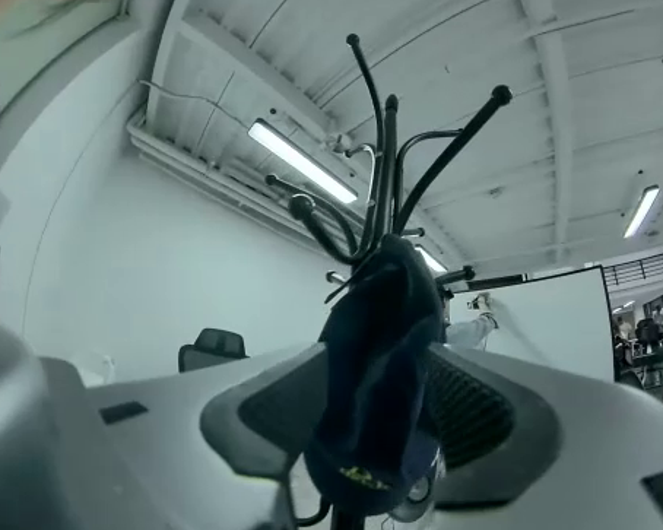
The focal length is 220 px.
Input: What's the camera depth reading for point 365,158?
A: 2.01 m
B: 3.64 m
Output: A
Input: Which one is more distant from the lens: point 498,100 or point 218,254?
A: point 498,100
B: point 218,254
Output: B
Input: Could you estimate how far point 463,97 is from the camera?
A: 0.68 m
B: 0.39 m
C: 0.22 m
D: 1.19 m
Output: D
Input: what is distance of point 219,191 to the camera
A: 4.67 m
B: 1.47 m
C: 8.33 m
D: 2.62 m
Output: D
Input: Of point 270,231 and point 197,186, which one is farther from the camera?
A: point 270,231
B: point 197,186
Output: A
Input: I want to know how far point 219,191 is from point 197,186.
A: 1.13 m
B: 2.29 m
C: 0.28 m
D: 0.56 m
Output: C
